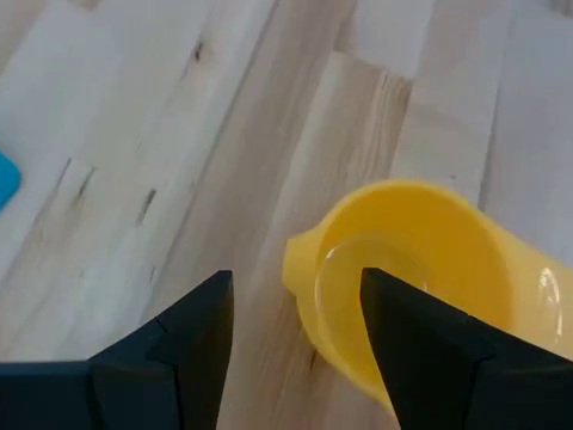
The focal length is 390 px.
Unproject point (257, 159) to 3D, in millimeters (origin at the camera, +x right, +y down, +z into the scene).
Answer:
(-13, -25, 172)

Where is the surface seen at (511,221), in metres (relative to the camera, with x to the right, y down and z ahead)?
(0.106, 0.003, 0.188)

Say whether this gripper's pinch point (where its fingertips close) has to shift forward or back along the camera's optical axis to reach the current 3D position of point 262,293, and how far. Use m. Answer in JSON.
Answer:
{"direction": "forward", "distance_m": 0.046}

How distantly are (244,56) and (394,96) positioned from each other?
0.08 metres

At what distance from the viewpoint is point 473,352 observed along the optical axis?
6.3 cm

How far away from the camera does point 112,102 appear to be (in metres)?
0.17

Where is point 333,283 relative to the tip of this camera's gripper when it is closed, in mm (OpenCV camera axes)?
(16, 7, 46)

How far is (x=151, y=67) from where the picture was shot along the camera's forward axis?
17.4 centimetres

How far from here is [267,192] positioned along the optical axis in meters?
0.17

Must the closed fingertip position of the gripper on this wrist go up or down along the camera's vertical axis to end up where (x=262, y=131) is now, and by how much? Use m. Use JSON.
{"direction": "up", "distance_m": 0.058}

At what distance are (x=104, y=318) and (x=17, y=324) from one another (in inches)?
1.20

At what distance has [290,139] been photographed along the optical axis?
0.18 m

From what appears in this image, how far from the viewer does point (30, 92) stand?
159 millimetres

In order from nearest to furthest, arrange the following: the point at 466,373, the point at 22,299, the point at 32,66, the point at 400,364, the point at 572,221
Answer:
the point at 466,373 < the point at 400,364 < the point at 22,299 < the point at 32,66 < the point at 572,221

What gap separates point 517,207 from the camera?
19.1 centimetres

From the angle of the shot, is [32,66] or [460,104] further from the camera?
[460,104]

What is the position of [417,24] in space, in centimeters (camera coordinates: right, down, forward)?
(7.0, -10.2, 21.2)

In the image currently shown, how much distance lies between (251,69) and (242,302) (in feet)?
0.36

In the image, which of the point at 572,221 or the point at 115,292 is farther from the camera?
the point at 572,221

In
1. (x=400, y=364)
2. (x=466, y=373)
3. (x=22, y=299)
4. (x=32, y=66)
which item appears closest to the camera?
(x=466, y=373)

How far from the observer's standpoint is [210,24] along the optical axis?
0.19m

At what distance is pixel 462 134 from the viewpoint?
197mm

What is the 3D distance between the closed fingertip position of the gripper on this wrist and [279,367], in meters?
0.06

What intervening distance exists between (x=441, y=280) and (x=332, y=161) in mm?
68

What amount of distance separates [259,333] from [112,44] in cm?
14.5

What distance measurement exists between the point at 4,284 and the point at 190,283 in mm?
69
